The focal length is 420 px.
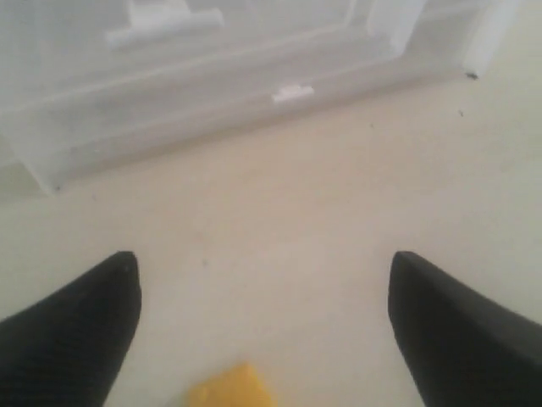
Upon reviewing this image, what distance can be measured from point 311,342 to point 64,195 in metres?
0.192

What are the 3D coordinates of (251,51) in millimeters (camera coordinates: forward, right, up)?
(262, -11, 84)

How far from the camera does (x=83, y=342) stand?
86 mm

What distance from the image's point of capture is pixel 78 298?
8.6 centimetres

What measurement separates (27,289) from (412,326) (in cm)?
22.5

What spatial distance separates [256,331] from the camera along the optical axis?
0.728 feet

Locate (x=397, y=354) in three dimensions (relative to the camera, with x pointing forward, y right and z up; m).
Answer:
(0.211, 0.064, -0.085)

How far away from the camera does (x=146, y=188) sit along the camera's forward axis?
0.288 meters

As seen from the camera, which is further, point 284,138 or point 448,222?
point 284,138

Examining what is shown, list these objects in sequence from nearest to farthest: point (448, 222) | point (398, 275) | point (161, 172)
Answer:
point (398, 275) → point (448, 222) → point (161, 172)

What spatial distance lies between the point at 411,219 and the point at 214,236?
4.84 inches

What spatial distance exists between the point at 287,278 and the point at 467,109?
0.196m

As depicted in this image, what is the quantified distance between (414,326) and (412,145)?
0.212 metres

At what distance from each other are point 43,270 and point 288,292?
14.7 centimetres

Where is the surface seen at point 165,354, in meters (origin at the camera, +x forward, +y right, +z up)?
(0.217, -0.054, -0.087)

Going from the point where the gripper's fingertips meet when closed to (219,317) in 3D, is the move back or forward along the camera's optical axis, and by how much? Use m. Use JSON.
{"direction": "forward", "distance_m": 0.108}

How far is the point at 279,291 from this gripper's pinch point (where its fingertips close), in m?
0.119

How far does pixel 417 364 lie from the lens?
0.108 m

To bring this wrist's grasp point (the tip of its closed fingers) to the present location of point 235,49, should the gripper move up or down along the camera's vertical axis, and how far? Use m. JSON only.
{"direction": "up", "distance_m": 0.115}

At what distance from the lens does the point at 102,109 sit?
0.260m

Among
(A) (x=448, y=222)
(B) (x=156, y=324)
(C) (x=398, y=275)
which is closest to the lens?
(C) (x=398, y=275)

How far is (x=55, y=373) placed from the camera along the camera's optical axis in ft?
0.244

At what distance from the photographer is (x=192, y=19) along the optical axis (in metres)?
0.240

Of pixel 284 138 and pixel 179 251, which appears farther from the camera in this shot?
pixel 284 138

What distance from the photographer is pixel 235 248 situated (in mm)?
254

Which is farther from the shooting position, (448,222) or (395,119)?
(395,119)

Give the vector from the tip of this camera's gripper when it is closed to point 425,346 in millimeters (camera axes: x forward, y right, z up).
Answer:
(-16, 37, -8)
